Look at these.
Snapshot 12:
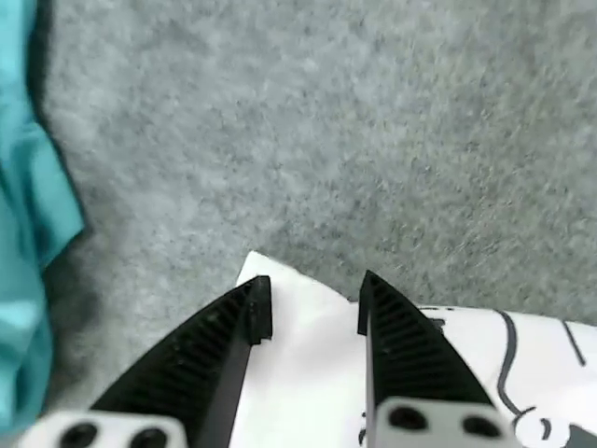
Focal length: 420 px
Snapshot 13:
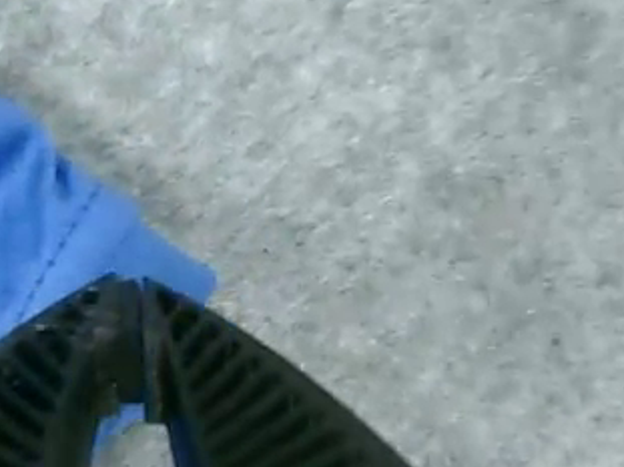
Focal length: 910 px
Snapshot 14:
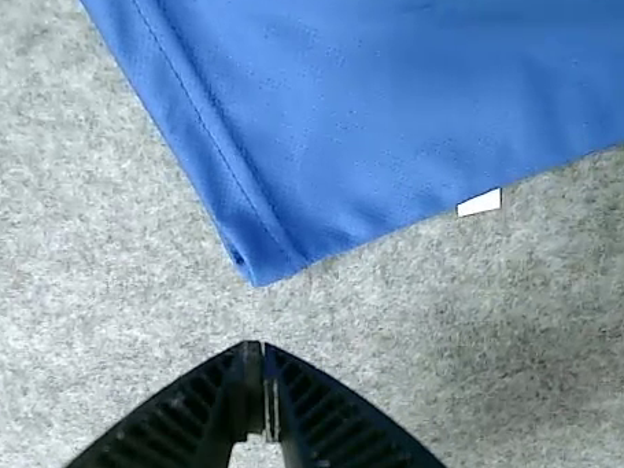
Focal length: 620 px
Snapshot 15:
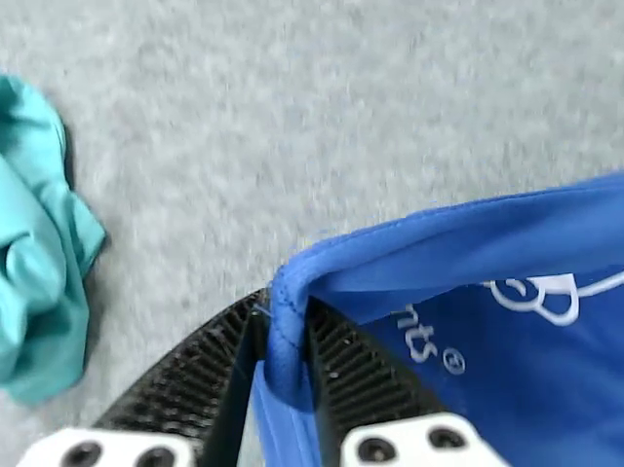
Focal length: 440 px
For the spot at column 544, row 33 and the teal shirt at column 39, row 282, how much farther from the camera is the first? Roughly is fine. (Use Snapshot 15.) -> Seen from the camera, the spot at column 544, row 33 lies further off than the teal shirt at column 39, row 282 by about 0.11 m.
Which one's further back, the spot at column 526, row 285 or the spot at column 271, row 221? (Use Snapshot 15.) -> Of the spot at column 526, row 285 and the spot at column 271, row 221, the more distant from the viewpoint is the spot at column 271, row 221.
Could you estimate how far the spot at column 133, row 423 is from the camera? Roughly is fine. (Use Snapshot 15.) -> Measured from the camera, the spot at column 133, row 423 is 0.08 m away.
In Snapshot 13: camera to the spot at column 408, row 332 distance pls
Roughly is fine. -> The spot at column 408, row 332 sits 0.19 m from the camera.
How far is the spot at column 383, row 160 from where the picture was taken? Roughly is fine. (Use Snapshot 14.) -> The spot at column 383, row 160 has a depth from the camera of 0.20 m.
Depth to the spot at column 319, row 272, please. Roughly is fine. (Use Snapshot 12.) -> Measured from the camera, the spot at column 319, row 272 is 0.15 m away.
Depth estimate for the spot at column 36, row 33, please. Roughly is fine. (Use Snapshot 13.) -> Relative to the camera, the spot at column 36, row 33 sits at a depth of 0.15 m.
